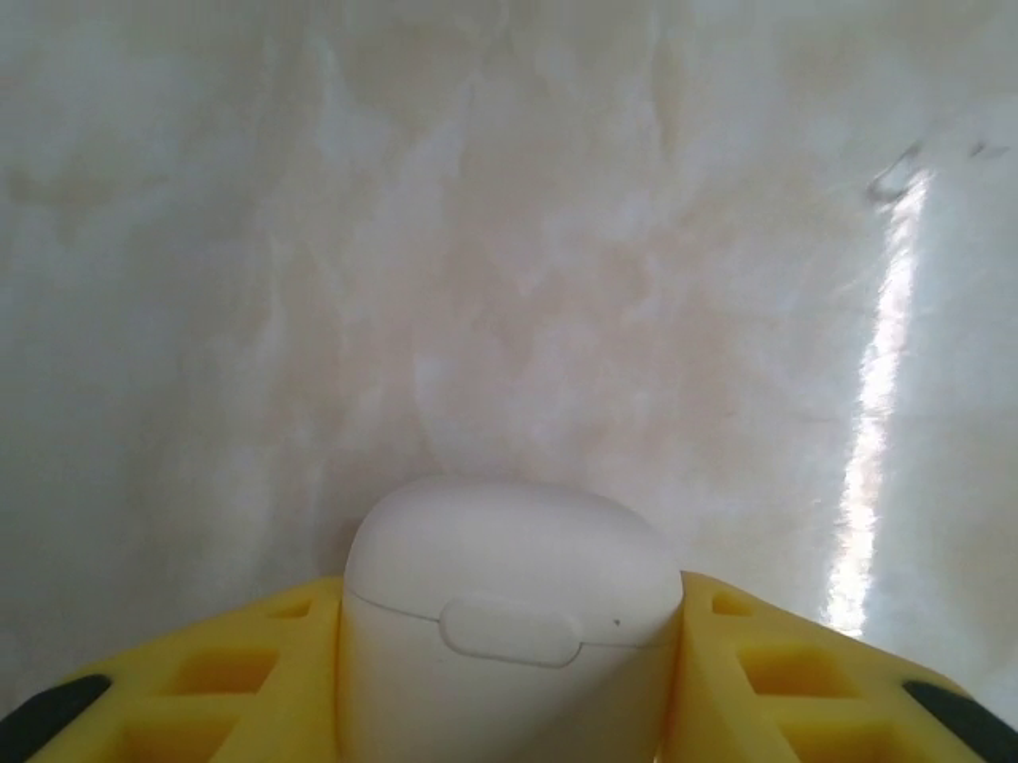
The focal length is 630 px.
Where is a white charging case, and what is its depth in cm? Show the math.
Pixel: (509, 612)
Opposite edges: (342, 620), (676, 620)
Size in the image = 676 - 342 = 334 px
Physical size ≈ 4.1 cm
Depth = focal length * physical size / size in the image = 630 * 4.1 / 334 = 7.7 cm
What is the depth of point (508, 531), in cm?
7.7
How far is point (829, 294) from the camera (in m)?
0.119
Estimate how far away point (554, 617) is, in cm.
7.2
